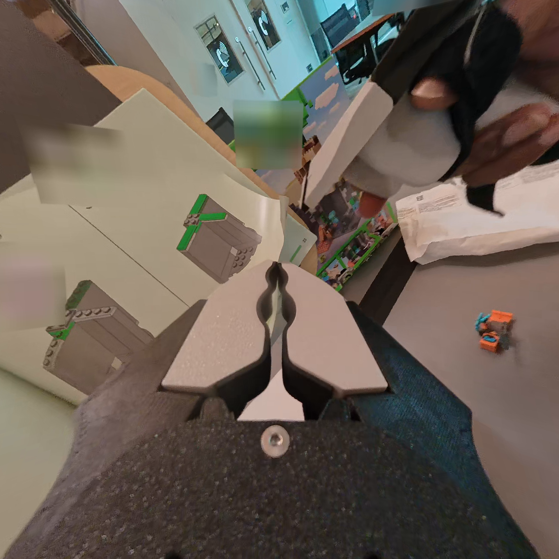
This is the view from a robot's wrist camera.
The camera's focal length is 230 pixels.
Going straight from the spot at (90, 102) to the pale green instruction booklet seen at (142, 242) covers 0.104 m.
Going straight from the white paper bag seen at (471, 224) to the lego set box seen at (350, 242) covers 0.158 m.
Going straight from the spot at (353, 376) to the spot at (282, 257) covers 0.143 m.
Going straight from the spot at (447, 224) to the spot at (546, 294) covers 0.140 m.
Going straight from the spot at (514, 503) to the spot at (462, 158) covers 0.250 m.
